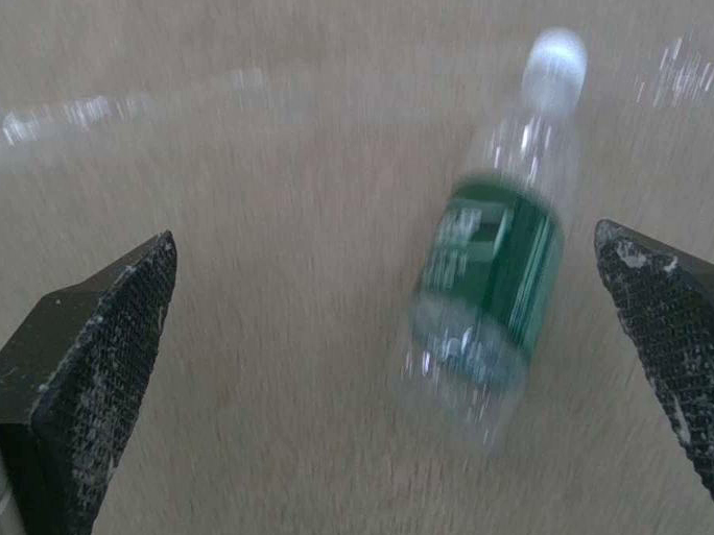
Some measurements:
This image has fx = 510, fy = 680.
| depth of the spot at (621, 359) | 0.23m |
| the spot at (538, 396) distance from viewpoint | 0.23m |
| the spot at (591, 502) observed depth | 0.22m |
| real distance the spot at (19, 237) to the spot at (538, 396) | 0.29m |
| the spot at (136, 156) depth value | 0.30m |
